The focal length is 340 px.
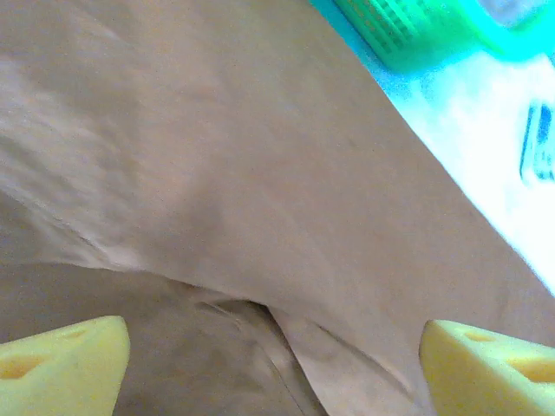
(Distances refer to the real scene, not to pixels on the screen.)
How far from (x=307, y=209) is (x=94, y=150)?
0.454 ft

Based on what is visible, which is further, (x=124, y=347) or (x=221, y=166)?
(x=221, y=166)

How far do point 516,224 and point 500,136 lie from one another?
9.3 cm

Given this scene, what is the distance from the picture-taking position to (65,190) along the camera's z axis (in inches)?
7.10

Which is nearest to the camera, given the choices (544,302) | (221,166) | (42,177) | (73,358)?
(73,358)

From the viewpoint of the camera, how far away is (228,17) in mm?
239

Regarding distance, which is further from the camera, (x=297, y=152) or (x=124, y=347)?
(x=297, y=152)

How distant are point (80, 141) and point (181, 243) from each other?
3.11 inches

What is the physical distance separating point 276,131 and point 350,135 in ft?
0.213

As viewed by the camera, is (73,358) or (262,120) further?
(262,120)

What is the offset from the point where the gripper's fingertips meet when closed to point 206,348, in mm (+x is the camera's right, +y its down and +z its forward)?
(-39, 46, 104)

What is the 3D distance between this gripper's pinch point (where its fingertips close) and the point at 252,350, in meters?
0.126

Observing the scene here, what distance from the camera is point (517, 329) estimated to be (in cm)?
31.5

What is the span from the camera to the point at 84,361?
0.243 ft

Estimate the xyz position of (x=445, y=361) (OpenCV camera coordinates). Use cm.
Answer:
(4.2, 3.7, 8.2)

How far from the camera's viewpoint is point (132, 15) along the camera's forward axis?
0.210 meters

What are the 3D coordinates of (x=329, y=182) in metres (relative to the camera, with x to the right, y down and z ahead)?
(0.043, -0.021, 0.252)

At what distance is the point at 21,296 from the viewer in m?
0.165

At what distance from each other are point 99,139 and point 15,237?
0.066 m

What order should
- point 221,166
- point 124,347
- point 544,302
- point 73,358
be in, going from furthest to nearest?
point 544,302 → point 221,166 → point 124,347 → point 73,358

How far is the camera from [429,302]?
275mm

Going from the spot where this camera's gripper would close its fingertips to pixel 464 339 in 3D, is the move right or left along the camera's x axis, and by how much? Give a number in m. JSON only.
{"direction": "right", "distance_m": 0.043}

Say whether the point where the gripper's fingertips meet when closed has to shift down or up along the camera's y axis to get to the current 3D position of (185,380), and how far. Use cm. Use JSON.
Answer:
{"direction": "down", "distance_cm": 6.1}

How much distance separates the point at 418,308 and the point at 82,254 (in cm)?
24.0

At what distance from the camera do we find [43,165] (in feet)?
0.583

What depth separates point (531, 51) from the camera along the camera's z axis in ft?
0.714

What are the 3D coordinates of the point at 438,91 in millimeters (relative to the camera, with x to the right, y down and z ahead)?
(158, -113, 321)
